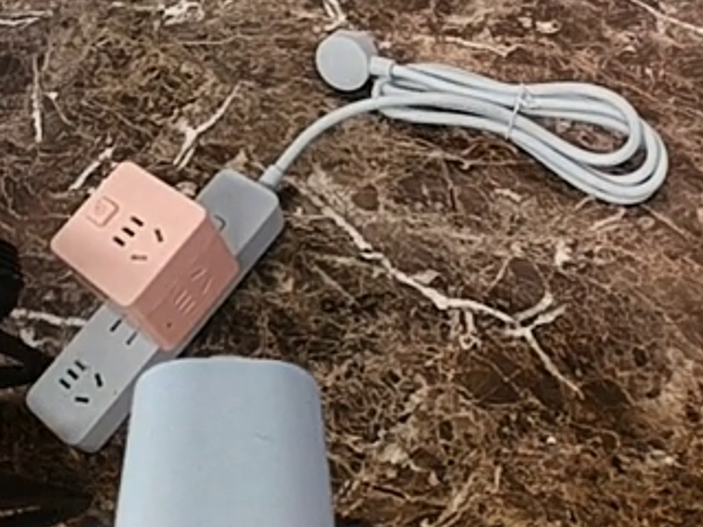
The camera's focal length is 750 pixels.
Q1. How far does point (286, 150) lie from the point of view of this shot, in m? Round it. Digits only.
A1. 0.43

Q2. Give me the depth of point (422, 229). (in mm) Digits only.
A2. 418

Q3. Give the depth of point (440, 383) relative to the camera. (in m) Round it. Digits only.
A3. 0.38

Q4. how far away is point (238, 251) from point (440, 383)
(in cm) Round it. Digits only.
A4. 12

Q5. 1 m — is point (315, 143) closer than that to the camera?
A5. yes

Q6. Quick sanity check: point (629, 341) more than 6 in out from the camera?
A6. yes

